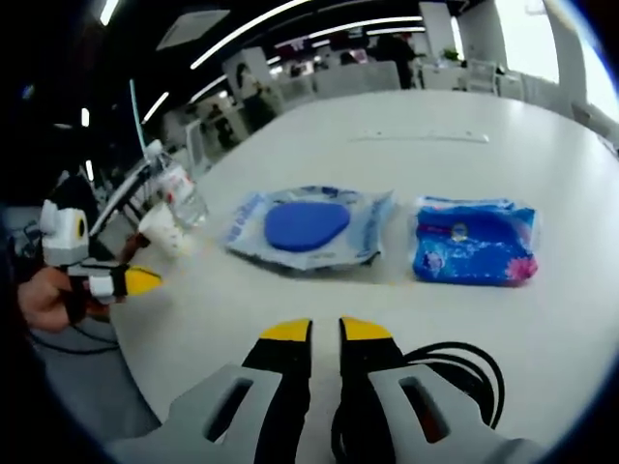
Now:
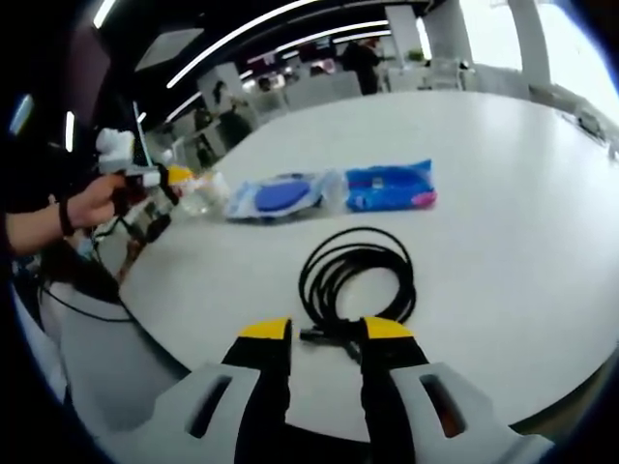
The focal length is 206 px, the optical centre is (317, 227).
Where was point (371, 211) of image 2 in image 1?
[447, 283]
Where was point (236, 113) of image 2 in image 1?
[261, 98]
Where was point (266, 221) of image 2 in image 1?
[281, 270]
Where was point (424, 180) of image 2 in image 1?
[521, 238]
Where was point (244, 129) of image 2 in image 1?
[268, 114]
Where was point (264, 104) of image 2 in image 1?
[291, 91]
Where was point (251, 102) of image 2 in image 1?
[276, 88]
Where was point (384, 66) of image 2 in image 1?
[418, 62]
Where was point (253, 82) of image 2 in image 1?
[281, 68]
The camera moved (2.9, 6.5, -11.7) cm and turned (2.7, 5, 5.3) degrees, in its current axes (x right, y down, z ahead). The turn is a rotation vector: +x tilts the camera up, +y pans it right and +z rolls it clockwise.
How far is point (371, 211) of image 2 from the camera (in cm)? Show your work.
Match in image 1: (447, 283)
Lens distortion: too large to triangulate
Depth by eye ≈ 26.7 cm
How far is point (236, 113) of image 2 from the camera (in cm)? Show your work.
Match in image 1: (261, 98)
Lens distortion: too large to triangulate
Depth by eye ≈ 299.8 cm
